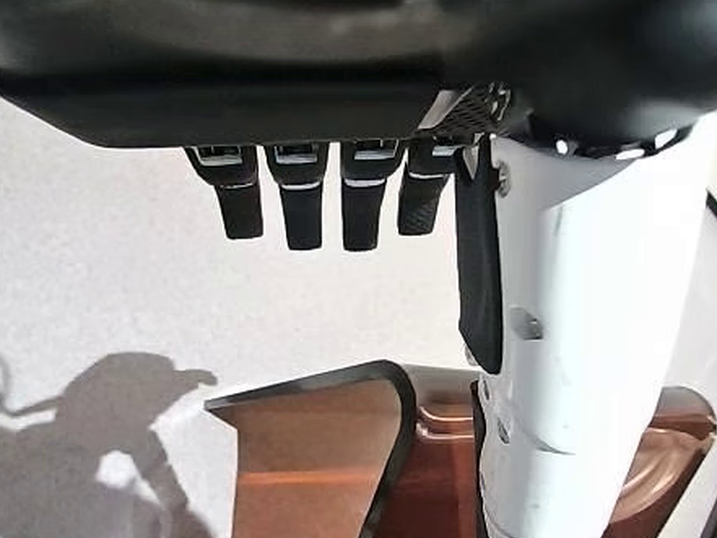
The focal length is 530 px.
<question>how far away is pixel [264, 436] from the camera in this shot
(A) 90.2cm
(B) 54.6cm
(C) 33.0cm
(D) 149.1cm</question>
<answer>B</answer>
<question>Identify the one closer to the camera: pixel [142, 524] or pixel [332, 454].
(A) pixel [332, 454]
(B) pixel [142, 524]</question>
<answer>B</answer>
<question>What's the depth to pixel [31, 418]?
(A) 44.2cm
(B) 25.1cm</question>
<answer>A</answer>
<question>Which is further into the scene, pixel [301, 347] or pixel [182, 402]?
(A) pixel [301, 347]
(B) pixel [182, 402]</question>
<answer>A</answer>
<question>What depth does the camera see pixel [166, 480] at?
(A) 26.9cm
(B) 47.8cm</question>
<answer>B</answer>
